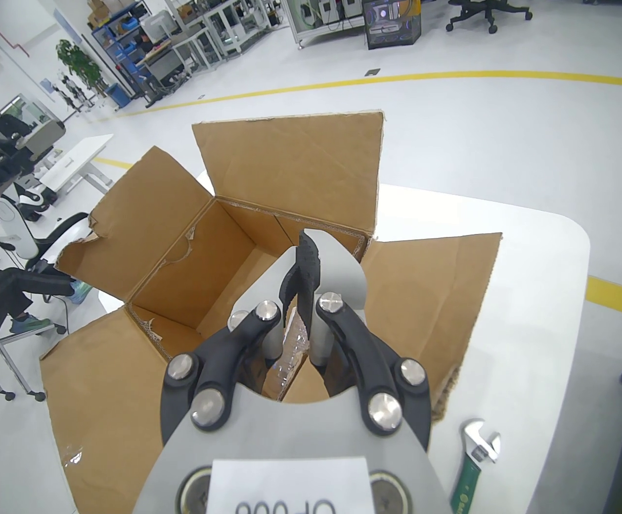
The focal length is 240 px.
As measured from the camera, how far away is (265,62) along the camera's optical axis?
307.5 cm

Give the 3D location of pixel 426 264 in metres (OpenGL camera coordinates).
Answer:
(0.091, -0.007, -0.190)

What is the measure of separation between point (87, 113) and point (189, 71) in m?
3.096

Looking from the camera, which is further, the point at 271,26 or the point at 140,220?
the point at 271,26

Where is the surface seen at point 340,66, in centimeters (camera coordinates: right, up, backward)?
(29.1, 190.4, -224.2)

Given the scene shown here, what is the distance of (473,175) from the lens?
3.829 feet

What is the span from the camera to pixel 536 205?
98.5 cm

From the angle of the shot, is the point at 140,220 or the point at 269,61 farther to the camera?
the point at 269,61

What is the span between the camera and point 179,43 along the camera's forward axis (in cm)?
365.8

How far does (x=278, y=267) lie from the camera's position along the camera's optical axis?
0.371 ft

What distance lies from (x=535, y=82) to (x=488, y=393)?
2018 millimetres

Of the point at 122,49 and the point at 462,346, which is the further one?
the point at 122,49

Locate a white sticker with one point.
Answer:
(285, 488)

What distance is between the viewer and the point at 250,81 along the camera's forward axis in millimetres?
2862

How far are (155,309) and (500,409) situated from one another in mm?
519

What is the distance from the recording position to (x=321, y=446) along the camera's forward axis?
0.059m

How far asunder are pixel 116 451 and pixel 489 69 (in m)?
2.453

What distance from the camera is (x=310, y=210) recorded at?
0.299 meters
